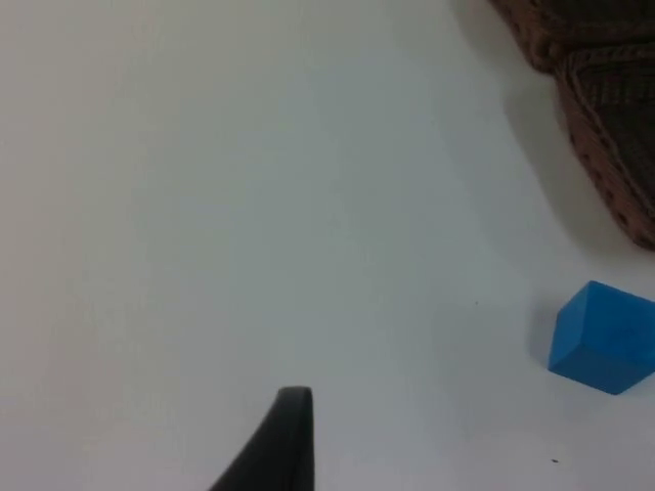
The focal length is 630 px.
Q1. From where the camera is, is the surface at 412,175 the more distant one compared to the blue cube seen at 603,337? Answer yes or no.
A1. yes

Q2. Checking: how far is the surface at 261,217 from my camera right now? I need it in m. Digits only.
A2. 0.466

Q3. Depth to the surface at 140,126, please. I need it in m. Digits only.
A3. 0.497

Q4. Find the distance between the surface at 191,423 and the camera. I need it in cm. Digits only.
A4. 38.4

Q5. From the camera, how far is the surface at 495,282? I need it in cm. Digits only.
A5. 46.0

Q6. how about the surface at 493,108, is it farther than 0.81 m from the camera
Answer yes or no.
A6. no

